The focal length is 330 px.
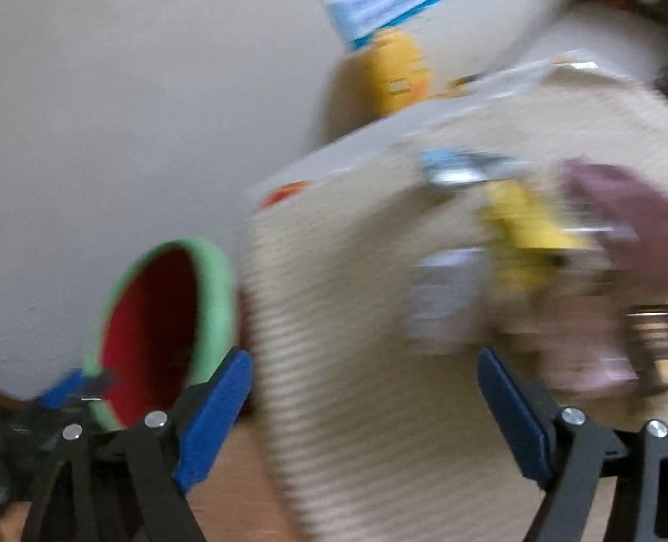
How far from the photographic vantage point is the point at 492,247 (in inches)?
6.76

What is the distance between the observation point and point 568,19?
0.993 meters

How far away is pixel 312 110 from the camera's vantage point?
60.7 centimetres

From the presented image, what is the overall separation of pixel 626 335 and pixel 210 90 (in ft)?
2.002

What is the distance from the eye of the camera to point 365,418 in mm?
211

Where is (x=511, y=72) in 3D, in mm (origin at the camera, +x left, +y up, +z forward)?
(-214, 246, 310)

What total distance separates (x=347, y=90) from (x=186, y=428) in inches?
27.80

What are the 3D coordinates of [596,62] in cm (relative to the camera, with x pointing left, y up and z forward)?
(-34.3, 28.0, 26.5)

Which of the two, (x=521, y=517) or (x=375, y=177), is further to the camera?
(x=375, y=177)

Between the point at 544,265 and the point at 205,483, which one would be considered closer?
the point at 544,265

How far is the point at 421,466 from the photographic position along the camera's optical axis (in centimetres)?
18.1

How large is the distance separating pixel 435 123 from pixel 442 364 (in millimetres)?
247

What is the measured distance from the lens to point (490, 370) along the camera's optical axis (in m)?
0.092

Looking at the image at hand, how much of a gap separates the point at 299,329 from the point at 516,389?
0.201m

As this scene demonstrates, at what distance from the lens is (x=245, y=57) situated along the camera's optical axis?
0.459m

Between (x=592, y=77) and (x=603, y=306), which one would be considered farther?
(x=592, y=77)

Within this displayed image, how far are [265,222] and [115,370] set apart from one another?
0.933 feet

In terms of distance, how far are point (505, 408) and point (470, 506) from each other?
13.9 cm

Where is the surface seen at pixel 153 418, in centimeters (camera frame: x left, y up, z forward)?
(4.8, -3.8, 7.0)

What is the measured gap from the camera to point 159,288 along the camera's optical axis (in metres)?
0.403

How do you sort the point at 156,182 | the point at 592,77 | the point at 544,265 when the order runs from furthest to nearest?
1. the point at 156,182
2. the point at 592,77
3. the point at 544,265

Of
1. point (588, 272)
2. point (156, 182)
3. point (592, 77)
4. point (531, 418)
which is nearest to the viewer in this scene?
point (531, 418)

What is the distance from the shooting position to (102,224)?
0.453 meters
